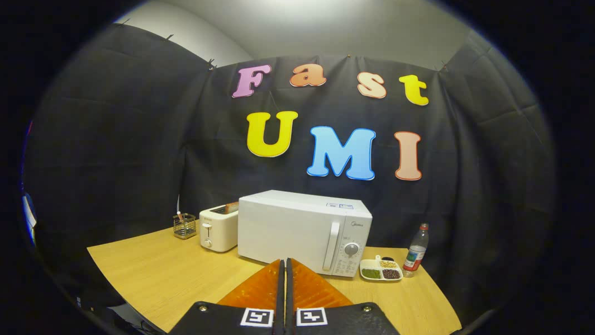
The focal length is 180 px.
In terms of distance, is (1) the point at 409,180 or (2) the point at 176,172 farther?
(2) the point at 176,172

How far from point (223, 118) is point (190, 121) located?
0.271m

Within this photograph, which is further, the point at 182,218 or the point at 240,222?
the point at 182,218

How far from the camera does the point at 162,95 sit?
0.873 metres

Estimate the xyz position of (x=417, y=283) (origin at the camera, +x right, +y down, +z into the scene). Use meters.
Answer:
(0.376, 0.386, 0.354)

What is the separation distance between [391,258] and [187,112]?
151.3 cm

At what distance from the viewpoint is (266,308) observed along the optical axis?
6.4 cm

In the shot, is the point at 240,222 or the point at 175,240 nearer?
the point at 240,222

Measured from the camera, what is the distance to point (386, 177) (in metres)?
0.839

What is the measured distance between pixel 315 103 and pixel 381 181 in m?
0.606

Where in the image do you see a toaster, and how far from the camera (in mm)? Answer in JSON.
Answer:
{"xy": [219, 228], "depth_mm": 528}

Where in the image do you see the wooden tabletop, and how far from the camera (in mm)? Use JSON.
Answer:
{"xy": [151, 270], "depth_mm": 330}

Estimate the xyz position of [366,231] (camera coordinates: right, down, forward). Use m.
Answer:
(0.181, 0.184, 0.424)

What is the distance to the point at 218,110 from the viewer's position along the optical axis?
112.7 cm

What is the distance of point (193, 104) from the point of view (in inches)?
44.04

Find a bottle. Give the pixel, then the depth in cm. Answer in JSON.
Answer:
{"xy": [415, 251], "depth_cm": 41.8}

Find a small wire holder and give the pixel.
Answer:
(184, 226)

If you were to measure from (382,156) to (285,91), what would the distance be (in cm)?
71.3

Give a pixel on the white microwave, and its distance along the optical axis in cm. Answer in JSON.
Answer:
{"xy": [296, 228], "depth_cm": 47.0}

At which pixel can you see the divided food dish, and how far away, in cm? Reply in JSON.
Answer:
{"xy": [381, 270], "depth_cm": 45.3}

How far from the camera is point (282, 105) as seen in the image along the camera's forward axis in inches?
41.09

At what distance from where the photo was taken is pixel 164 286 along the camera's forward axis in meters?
0.279

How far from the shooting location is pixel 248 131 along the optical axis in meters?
1.059
